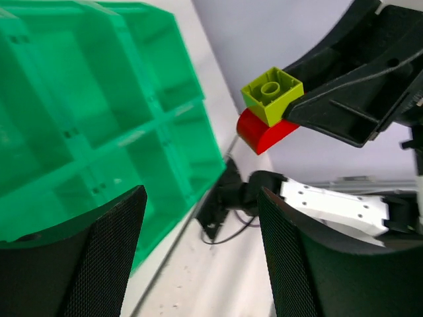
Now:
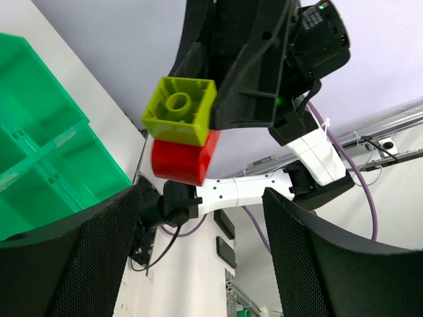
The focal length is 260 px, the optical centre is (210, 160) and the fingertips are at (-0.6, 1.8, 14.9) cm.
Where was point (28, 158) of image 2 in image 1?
[154, 120]
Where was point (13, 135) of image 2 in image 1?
[148, 98]
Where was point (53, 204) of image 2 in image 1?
[159, 165]
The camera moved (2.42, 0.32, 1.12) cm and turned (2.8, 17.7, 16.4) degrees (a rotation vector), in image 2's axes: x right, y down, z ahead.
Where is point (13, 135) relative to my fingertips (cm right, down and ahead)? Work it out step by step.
In image 1: (148, 98)
Lens distortion: small, but the point shifts too little to triangulate reliably
Estimated depth ≈ 28.4 cm
Right of the camera ≈ -21.9 cm
Down from the camera ≈ -2.8 cm
Offset = (right, down, depth) - fingertips = (-21.9, -2.8, 28.4) - (-0.6, 1.8, 14.9) = (-21.3, -4.6, 13.5) cm
Between the fingers? no
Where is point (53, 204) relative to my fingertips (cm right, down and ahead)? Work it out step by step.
In image 1: (159, 165)
Lens distortion: small, but the point shifts too little to triangulate reliably
Estimated depth ≈ 32.7 cm
Right of the camera ≈ -20.1 cm
Down from the camera ≈ 5.6 cm
Offset = (right, down, depth) - fingertips = (-20.1, 5.6, 32.7) - (-0.6, 1.8, 14.9) = (-19.5, 3.8, 17.8) cm
Between the fingers? no
